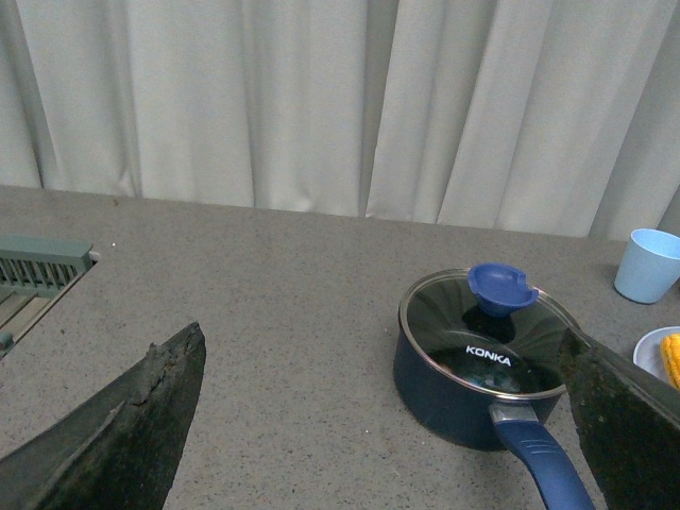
Prompt: Quick one: lateral offset from the jaws to the pot at (468, 388) (millimetres)? Leave out the unit. Positive means right.
Response: 92

Prompt: From where this photo was taken, how far away is the pot at (468, 388) (millimetres)? Leave out the unit.
Response: 335

